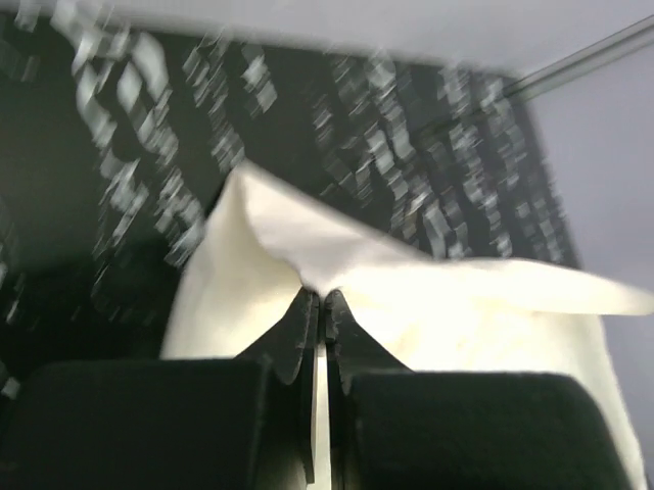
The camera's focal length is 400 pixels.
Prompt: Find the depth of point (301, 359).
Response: Roughly 8.2 centimeters.

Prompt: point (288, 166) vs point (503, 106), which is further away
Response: Point (503, 106).

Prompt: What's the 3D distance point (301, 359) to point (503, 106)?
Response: Roughly 53.8 centimeters.

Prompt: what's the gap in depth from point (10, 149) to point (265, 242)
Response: Roughly 5.6 centimeters.

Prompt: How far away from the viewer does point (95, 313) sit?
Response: Roughly 15.3 centimeters.

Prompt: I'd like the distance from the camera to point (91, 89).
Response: Roughly 16.9 centimeters.

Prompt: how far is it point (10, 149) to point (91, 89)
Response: Roughly 4.3 centimeters.

